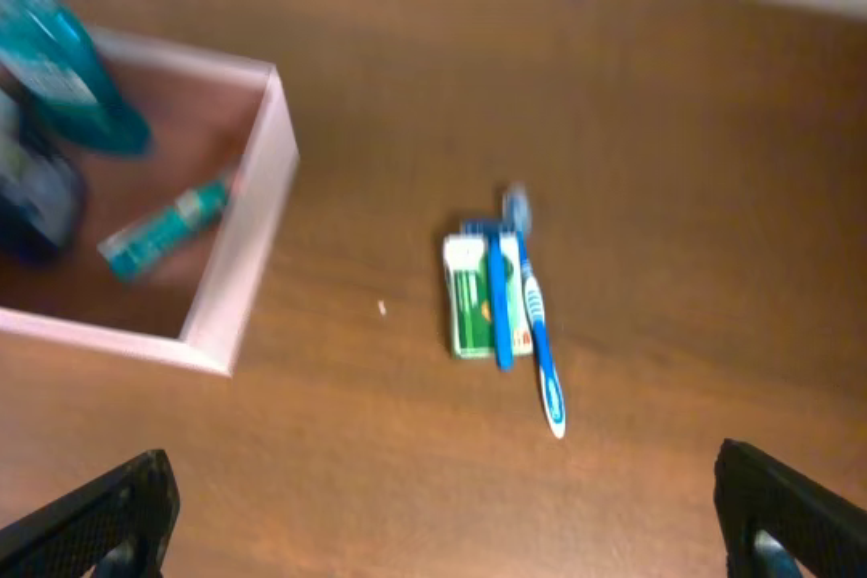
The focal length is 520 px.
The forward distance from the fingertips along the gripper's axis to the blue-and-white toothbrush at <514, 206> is 326 mm.
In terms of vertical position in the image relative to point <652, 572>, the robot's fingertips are further up.
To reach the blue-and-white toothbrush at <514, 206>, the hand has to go right.
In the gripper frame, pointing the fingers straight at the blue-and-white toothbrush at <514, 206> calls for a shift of 67 mm right and 40 mm down.
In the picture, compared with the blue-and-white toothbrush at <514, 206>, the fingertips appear lower.
